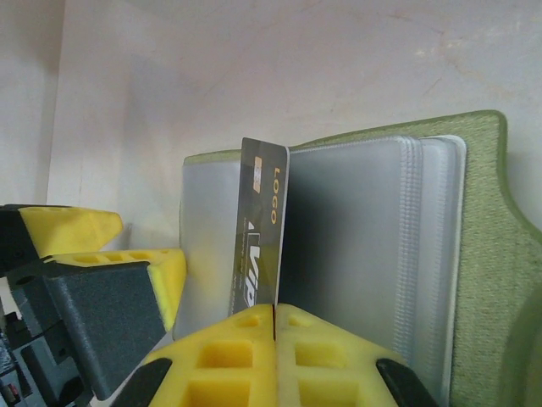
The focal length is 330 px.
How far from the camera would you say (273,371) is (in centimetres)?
6.1

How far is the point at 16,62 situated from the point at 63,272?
0.590m

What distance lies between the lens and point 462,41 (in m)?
0.088

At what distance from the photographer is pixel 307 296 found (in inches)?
4.45

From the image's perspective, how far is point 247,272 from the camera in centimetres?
10.8

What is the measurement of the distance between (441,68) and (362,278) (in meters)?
0.063

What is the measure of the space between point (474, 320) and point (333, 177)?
0.054m

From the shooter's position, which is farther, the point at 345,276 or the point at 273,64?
the point at 273,64

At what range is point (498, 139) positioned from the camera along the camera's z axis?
0.080m

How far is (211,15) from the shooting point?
188 mm

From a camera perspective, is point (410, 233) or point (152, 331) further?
point (152, 331)

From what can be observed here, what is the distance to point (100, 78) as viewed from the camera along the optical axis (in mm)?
350

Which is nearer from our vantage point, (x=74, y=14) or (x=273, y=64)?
(x=273, y=64)

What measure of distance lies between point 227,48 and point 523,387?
175mm

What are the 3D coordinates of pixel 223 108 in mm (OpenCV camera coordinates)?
(-23, -49, 171)

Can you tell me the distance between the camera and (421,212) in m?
0.087

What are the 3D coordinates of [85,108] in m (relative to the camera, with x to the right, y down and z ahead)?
(-0.215, -0.112, 0.387)

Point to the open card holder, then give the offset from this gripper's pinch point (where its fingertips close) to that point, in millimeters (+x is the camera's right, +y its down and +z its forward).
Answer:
[478,255], offset (50, -21, -13)

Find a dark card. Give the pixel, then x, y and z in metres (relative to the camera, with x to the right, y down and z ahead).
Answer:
[261,224], at (-0.002, 0.006, 0.100)
